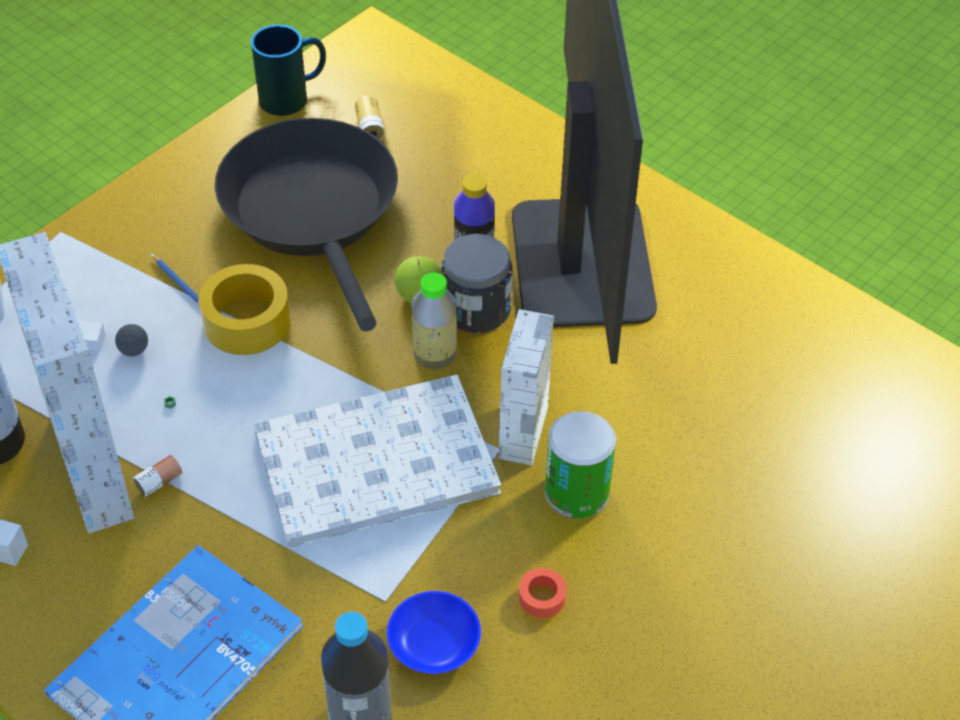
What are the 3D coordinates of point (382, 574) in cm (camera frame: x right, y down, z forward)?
(-10.7, 23.6, 178.4)

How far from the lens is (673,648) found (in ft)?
5.67

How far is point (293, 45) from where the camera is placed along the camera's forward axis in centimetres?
224.6

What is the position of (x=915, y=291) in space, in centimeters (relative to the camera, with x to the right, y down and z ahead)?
(78.0, -12.3, 290.4)

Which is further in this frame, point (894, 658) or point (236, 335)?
point (236, 335)

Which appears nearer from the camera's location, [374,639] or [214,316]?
[374,639]

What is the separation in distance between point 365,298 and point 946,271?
1.39m

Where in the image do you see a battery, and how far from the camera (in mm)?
(369,116), 2219 mm

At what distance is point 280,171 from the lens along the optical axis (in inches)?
86.20

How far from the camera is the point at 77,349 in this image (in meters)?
1.60

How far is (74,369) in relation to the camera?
1.61 meters

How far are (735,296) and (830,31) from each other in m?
1.50

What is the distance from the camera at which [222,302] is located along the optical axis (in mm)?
2023

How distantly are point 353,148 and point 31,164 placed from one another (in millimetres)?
1134

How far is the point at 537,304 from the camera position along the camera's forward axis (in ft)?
6.66

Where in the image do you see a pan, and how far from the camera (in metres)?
(309, 192), 2.164 metres

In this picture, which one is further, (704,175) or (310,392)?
(704,175)

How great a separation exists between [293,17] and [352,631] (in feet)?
6.95

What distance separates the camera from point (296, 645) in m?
1.73
